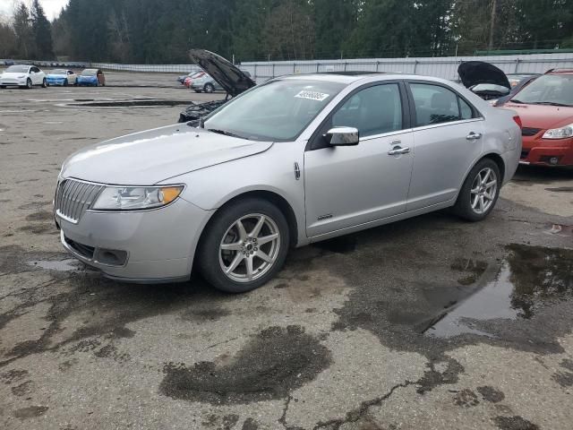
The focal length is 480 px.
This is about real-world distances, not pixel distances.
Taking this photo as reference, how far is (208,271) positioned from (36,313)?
1.24 m

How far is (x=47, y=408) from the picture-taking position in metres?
2.45

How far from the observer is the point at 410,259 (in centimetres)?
441

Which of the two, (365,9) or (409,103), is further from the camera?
(365,9)

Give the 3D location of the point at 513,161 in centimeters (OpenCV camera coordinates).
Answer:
(269, -63, 566)

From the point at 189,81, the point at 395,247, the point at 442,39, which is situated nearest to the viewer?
the point at 395,247

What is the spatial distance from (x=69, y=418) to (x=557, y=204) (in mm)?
6080

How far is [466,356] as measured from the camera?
2918mm

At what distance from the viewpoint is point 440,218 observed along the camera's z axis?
562 cm

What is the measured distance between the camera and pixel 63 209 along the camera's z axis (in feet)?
11.7

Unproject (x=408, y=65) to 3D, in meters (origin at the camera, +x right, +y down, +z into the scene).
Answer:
(8.16, -9.96, 31.91)

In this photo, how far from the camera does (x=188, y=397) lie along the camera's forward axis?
255cm

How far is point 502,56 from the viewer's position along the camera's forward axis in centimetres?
2759

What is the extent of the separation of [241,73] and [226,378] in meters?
8.20

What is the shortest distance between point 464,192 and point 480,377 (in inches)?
112

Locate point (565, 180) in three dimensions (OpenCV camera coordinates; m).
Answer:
(4.41, -0.55, 7.55)

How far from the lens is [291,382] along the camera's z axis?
267 centimetres

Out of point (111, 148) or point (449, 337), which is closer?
point (449, 337)

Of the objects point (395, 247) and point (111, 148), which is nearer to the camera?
point (111, 148)

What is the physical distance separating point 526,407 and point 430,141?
2.74 metres

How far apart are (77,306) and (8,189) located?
3.96 metres

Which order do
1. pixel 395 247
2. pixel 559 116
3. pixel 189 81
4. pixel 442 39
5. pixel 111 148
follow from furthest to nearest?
pixel 442 39, pixel 189 81, pixel 559 116, pixel 395 247, pixel 111 148

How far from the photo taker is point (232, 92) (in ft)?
33.6
